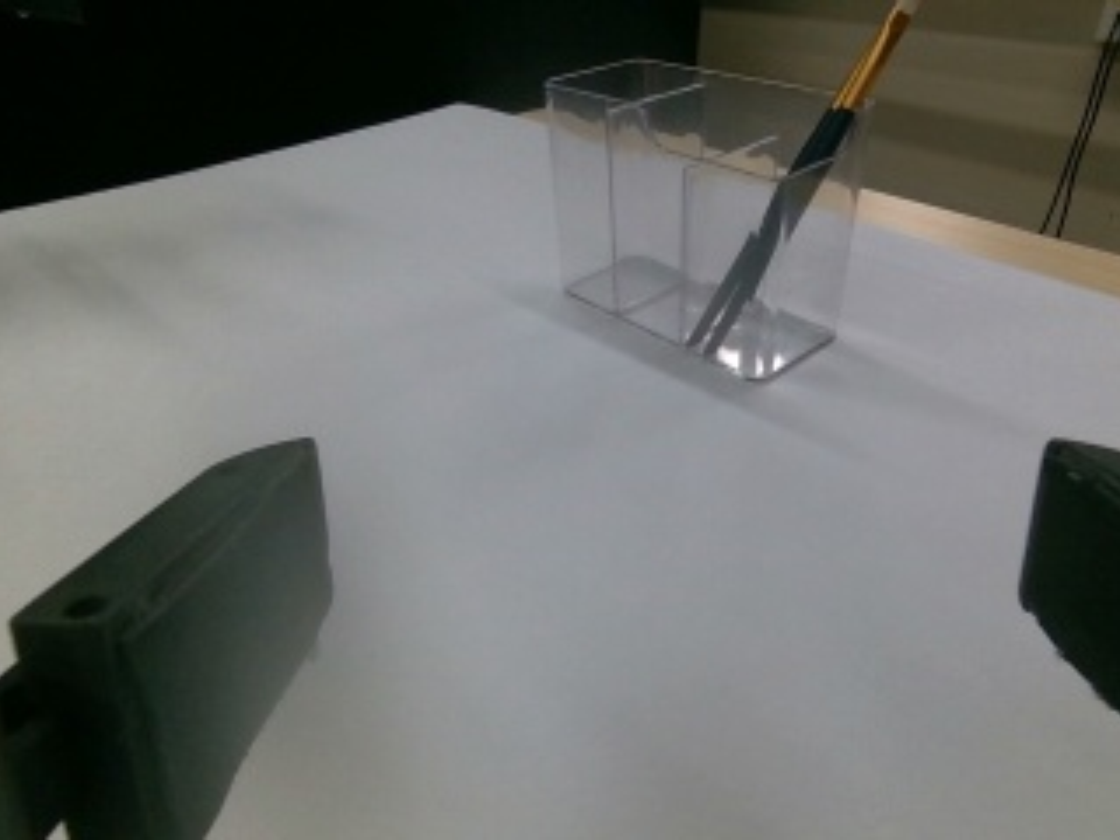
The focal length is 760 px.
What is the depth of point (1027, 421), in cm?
28.3
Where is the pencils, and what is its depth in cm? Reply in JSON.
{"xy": [796, 187], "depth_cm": 26.3}
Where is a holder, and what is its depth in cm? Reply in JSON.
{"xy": [656, 194], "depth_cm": 30.0}
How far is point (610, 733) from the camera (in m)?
0.19
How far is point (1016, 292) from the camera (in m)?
0.36
